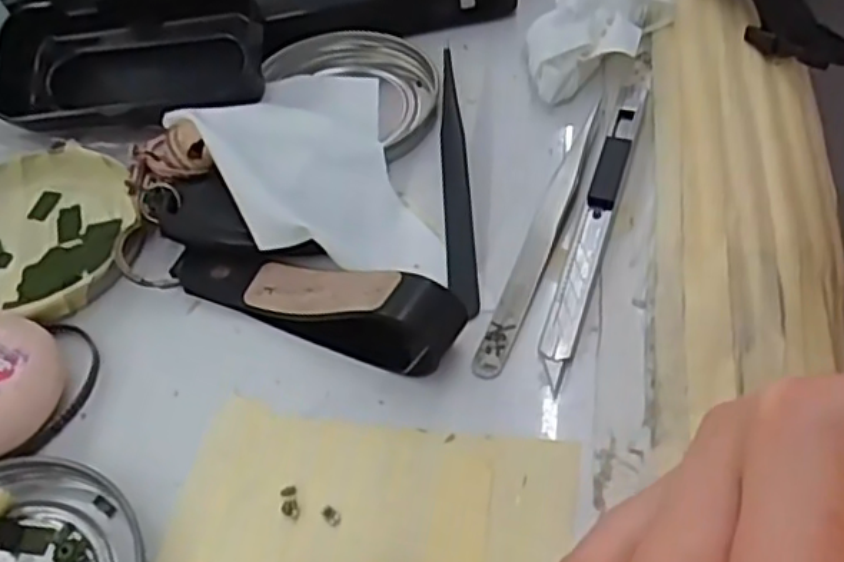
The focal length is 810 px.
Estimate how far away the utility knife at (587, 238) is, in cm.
28.7
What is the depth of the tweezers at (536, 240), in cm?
28.0
